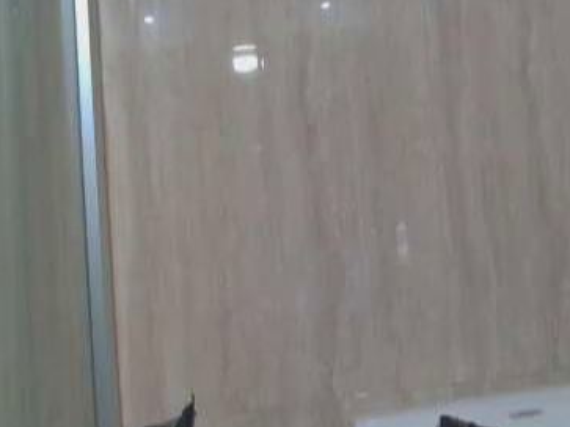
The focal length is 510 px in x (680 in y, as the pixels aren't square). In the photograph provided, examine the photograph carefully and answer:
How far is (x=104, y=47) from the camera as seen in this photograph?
0.89 meters

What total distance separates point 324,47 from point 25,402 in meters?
0.62

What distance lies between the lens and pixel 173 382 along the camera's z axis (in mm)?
807

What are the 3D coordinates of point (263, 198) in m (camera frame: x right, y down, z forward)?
(-0.037, -0.017, 0.862)

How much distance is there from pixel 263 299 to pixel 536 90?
565mm

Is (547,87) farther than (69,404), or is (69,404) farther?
(547,87)

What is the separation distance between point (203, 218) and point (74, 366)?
0.26 metres

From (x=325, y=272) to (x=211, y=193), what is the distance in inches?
8.43

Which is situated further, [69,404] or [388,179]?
[388,179]

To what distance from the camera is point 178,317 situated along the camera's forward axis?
823 mm

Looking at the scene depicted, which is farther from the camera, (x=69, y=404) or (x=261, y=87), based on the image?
(x=261, y=87)

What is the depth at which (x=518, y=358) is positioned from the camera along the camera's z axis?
0.84m

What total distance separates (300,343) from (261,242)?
0.14 metres

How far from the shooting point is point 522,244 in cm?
87.2

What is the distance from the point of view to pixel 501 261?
2.842ft

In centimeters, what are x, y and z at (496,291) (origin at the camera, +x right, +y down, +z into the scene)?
(36.2, 10.0, 85.7)

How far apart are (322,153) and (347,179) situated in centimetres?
5.5

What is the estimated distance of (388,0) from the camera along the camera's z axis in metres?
0.93

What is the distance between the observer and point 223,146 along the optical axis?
2.865 ft

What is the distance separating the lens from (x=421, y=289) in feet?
2.79

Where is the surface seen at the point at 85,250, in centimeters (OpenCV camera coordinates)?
(-30.7, 4.4, 79.5)
